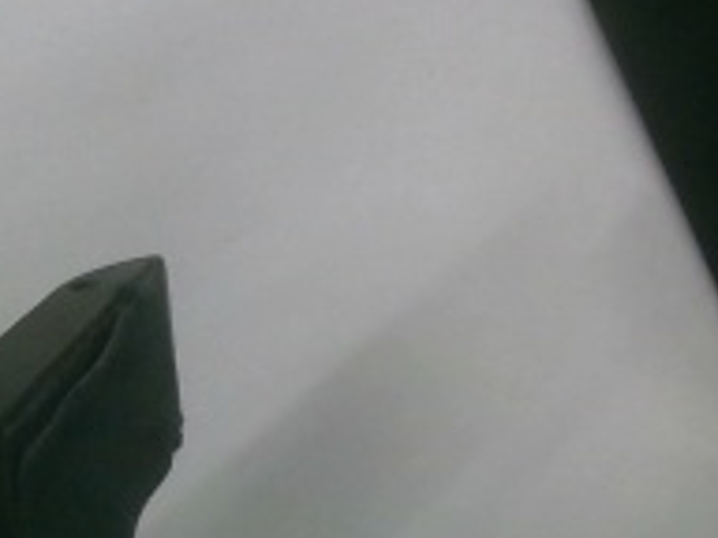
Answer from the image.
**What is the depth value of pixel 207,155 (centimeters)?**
16.9cm

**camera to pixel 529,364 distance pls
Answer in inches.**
6.1in

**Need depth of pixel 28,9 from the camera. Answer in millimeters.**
183mm

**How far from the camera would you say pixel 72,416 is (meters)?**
0.074m

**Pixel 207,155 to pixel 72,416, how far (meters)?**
0.103m

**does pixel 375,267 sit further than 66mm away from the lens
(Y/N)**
Y

